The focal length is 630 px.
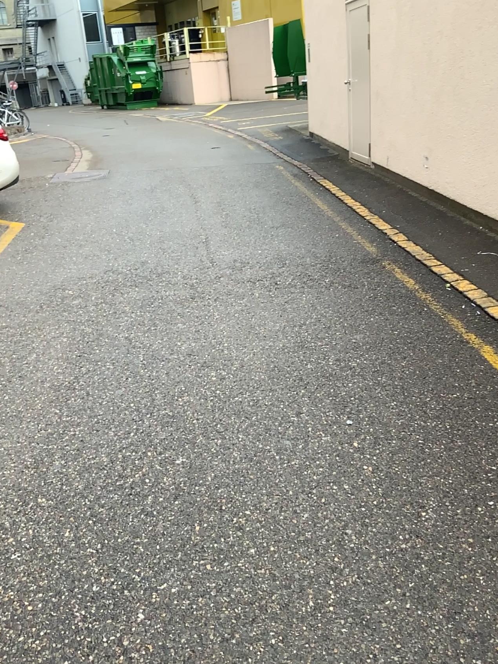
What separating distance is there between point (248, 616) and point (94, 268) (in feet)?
11.6

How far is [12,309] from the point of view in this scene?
4273 mm

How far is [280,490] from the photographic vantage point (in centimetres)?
245

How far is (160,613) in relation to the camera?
1.93 m

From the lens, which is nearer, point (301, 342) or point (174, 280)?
point (301, 342)

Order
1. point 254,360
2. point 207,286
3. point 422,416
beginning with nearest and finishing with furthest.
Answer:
point 422,416 → point 254,360 → point 207,286

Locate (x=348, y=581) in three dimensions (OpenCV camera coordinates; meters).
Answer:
(0.32, 0.79, 2.01)

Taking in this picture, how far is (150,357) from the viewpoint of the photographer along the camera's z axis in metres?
3.57

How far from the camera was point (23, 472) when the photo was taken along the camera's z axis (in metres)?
2.64

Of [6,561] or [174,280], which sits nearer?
[6,561]

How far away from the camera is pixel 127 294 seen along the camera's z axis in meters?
4.44

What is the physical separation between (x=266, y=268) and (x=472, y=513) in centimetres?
287

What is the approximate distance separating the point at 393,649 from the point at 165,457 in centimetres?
123

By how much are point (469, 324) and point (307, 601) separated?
233 centimetres

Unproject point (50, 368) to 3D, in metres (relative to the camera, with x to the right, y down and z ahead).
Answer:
(-1.10, 0.20, 3.48)

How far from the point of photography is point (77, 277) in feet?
15.7

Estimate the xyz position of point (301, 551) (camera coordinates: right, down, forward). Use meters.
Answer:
(0.18, 0.74, 2.14)

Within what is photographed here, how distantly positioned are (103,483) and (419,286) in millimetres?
2722

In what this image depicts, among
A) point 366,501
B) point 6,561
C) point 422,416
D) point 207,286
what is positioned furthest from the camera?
point 207,286

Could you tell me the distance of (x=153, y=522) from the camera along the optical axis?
7.60 ft

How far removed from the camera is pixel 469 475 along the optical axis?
2.47 metres

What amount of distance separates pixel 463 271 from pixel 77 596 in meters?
3.53

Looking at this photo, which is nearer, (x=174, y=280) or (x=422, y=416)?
(x=422, y=416)
